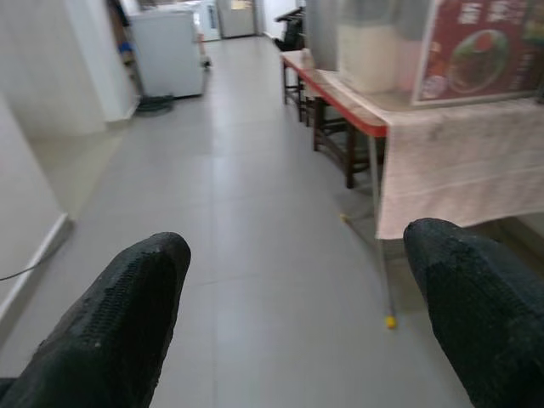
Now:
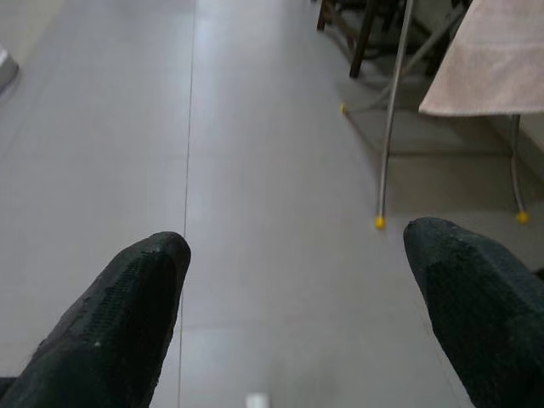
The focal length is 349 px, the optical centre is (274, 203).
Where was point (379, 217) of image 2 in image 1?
[389, 317]
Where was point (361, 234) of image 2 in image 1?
[373, 335]
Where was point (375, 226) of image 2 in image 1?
[386, 326]
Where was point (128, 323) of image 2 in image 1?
on the gripper
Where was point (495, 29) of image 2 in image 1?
[410, 182]
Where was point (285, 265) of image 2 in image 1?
[305, 376]
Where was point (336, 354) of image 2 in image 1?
out of view
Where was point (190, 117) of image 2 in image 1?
[212, 245]
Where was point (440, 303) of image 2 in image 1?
on the gripper
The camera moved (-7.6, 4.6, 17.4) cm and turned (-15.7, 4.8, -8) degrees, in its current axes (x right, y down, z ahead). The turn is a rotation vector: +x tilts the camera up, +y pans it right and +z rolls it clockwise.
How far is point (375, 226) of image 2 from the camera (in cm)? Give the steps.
Same point in image 1: (386, 326)
Lens distortion: small
With the camera's turn undone = (386, 326) rotated by (15.7, -4.8, 8) degrees = (339, 236)
Disparity in x = 339 - 375 = -36 px
Pixels from centre = 339 - 274 = 65 px
Depth = (focal length · move right - pixels from centre · move ahead) / disparity = (349 · (-7.6) - 65 · 17.4) / (-36) = (-2652.4 - 1131) / (-36) = -3783.4 / (-36) = 105.1 cm
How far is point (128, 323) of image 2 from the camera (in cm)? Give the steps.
Same point in image 1: it moves with the camera, so can't triangulate
Estimated depth ≈ 6.5 cm
